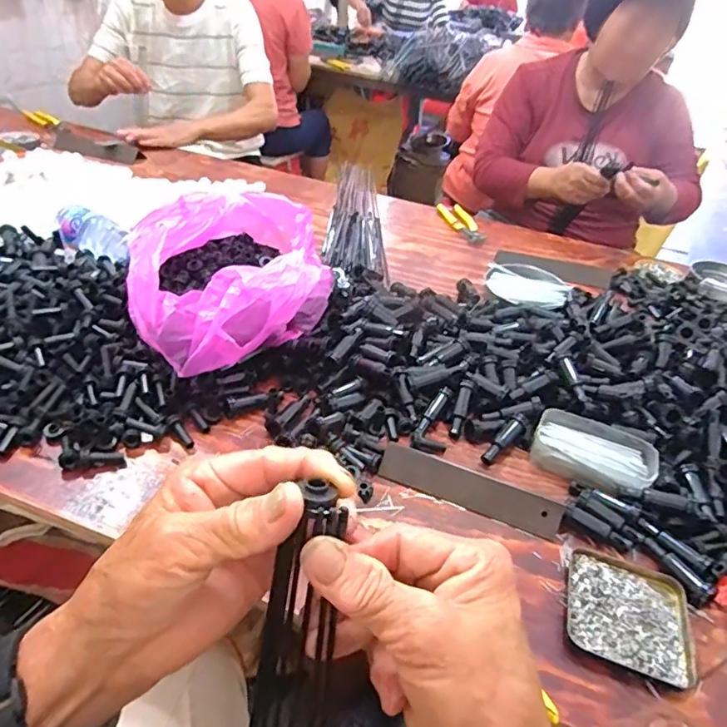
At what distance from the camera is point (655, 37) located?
109.2cm

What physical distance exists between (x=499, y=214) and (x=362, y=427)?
0.95 m

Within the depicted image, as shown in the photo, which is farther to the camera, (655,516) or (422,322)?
(422,322)

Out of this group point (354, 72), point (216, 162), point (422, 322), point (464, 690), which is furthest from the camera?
point (354, 72)

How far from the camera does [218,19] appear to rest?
1374 millimetres

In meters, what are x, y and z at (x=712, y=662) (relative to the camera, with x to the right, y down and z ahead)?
(0.275, 0.236, 0.429)

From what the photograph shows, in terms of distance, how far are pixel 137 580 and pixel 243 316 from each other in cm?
39.0

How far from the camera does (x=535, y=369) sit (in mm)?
649

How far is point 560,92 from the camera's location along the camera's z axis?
120.1cm

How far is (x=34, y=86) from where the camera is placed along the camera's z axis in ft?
5.61

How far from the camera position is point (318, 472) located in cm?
23.9

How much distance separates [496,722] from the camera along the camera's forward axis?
7.72 inches

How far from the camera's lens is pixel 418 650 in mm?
202

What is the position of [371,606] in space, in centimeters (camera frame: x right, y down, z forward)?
(0.3, 9.7, 21.6)

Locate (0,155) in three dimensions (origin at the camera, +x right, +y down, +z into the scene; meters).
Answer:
(-0.699, -0.400, 1.049)

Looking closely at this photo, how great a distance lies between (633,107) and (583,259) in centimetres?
42.5

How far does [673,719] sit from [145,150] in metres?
1.29

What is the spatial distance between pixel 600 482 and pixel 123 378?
0.50m

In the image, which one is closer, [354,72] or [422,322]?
[422,322]

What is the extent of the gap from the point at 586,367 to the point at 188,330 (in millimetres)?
450

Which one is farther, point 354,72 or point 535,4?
point 354,72

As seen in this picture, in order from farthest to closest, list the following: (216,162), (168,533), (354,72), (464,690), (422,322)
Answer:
(354,72) > (216,162) > (422,322) > (168,533) > (464,690)

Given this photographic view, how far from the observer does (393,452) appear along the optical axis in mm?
547
